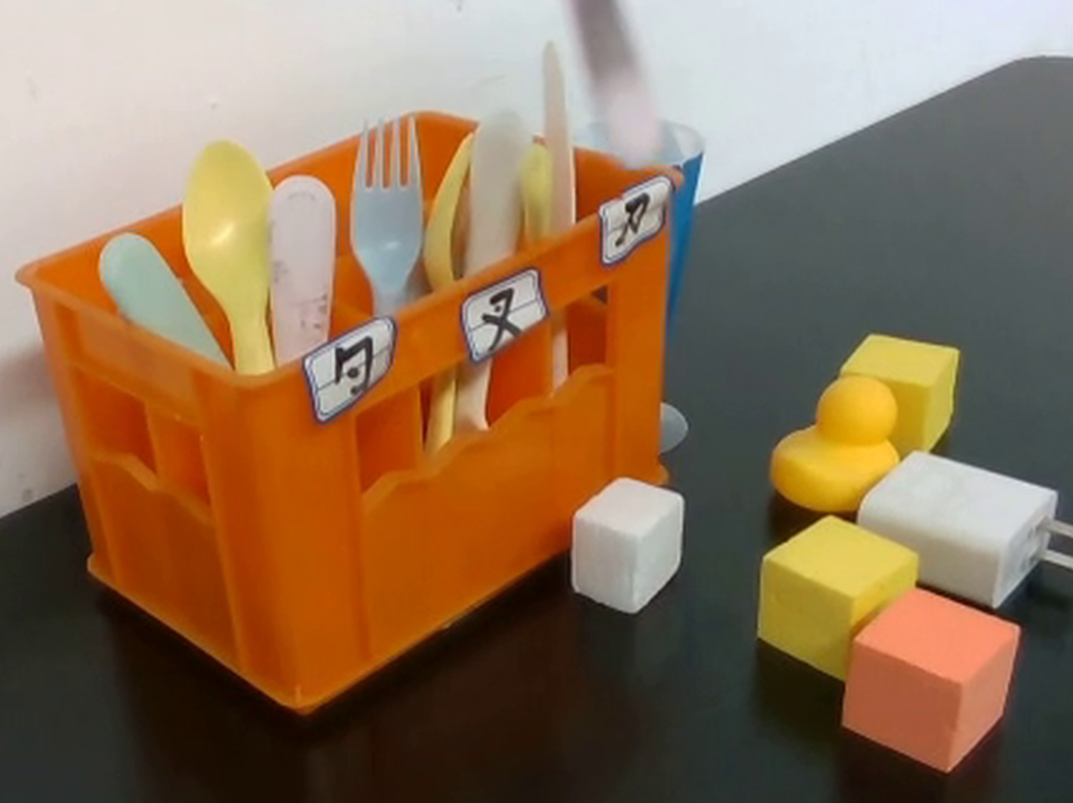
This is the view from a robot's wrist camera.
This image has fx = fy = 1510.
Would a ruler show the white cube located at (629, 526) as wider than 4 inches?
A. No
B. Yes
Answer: A
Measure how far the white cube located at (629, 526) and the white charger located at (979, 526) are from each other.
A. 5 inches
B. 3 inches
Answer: A
